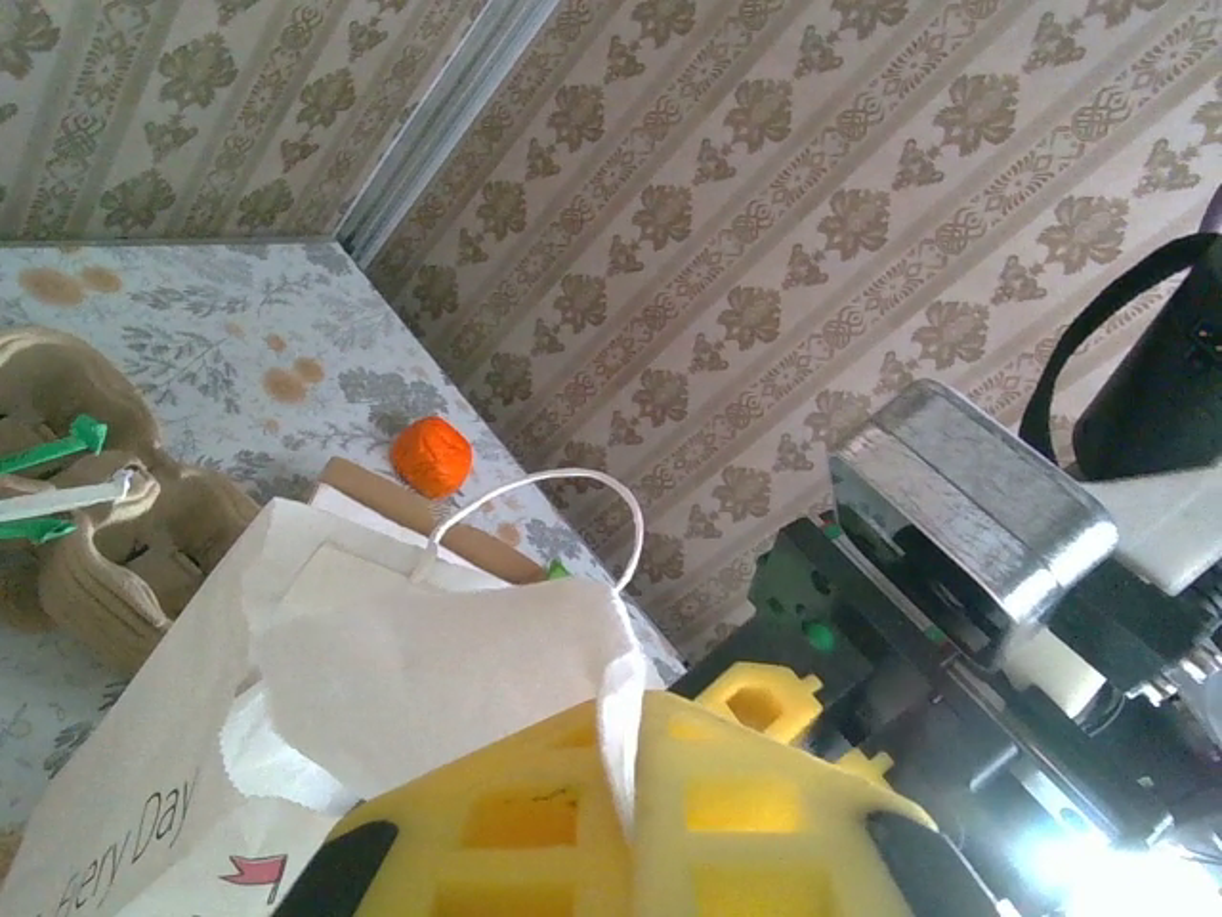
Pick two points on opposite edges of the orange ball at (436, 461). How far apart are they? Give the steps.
Physical size ~ 7.5 cm
Edge pixels: (404, 429), (461, 486)
Size in pixels = sqrt((461 - 404)**2 + (486 - 429)**2) = 81 px
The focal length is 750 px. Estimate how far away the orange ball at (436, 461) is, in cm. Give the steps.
Distance = focal length * physical size / size in pixels = 750 * 7.5 / 81 = 69.4 cm
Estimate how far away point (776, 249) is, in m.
0.748
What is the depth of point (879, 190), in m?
0.698
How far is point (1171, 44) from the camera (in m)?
0.590
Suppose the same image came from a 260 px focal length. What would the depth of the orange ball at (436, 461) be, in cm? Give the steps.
Distance = focal length * physical size / size in pixels = 260 * 7.5 / 81 = 24.1 cm
